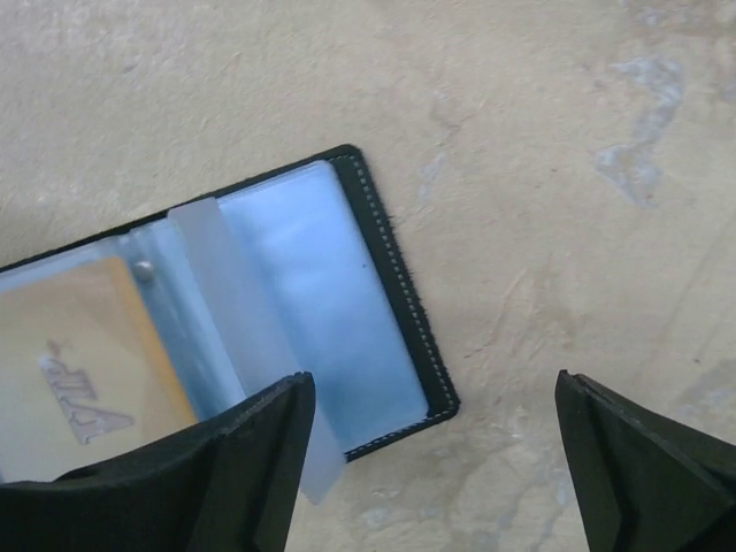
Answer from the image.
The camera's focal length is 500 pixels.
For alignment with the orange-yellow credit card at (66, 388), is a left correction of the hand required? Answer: Yes
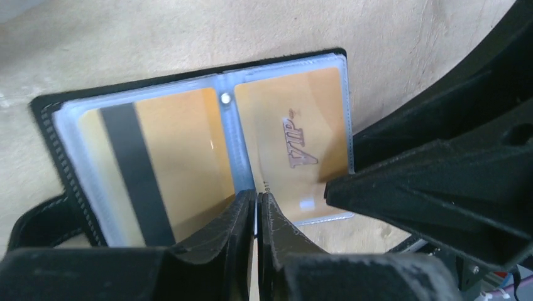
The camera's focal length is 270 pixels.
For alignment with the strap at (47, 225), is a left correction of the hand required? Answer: Yes
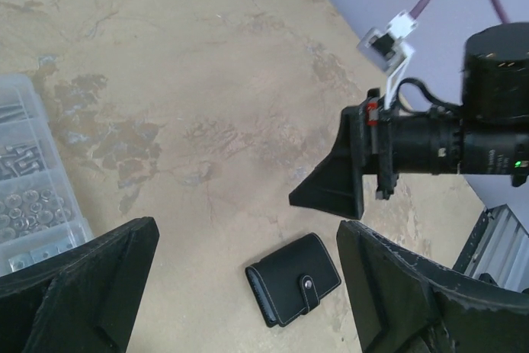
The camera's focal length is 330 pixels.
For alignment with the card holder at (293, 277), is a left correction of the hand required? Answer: No
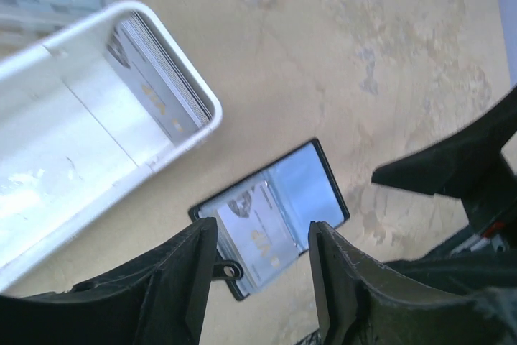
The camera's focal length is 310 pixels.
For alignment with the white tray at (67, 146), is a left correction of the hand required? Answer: Yes
